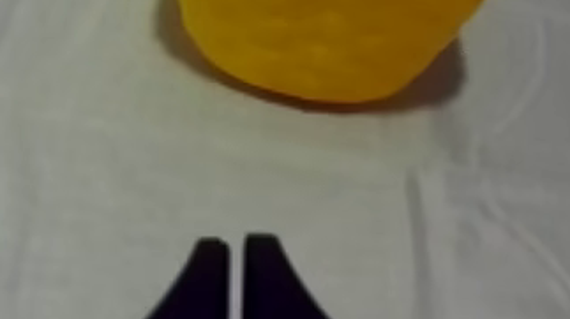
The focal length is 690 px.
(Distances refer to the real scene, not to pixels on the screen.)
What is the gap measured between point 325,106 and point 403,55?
54 mm

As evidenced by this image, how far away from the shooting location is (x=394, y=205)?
0.334 m

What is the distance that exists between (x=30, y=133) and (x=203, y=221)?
9.6cm

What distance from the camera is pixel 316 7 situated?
0.994 feet

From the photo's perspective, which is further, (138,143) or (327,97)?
(327,97)

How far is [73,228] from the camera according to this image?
288 millimetres

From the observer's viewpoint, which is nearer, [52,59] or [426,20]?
[426,20]

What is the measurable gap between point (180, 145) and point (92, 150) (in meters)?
0.043

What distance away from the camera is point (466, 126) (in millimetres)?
380

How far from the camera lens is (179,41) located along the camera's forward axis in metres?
0.377

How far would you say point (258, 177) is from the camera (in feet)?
1.077

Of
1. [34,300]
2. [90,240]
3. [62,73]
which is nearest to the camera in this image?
[34,300]

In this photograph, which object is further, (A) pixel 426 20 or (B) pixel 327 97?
(B) pixel 327 97

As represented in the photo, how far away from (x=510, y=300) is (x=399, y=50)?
0.437ft

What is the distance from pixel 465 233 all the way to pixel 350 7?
4.89 inches

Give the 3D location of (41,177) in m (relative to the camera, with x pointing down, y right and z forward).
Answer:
(0.009, -0.111, 0.301)

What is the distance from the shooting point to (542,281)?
1.056 ft

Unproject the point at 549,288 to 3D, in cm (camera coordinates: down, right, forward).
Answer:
(6.5, 13.2, 32.0)

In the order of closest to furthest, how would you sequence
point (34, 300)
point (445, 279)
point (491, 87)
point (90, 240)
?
point (34, 300) < point (90, 240) < point (445, 279) < point (491, 87)

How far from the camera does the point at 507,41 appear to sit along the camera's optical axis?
442 mm

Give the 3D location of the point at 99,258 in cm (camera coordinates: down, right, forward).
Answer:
(4.2, -7.8, 28.3)

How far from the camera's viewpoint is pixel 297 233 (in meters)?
0.312

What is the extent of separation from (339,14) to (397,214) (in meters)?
0.100
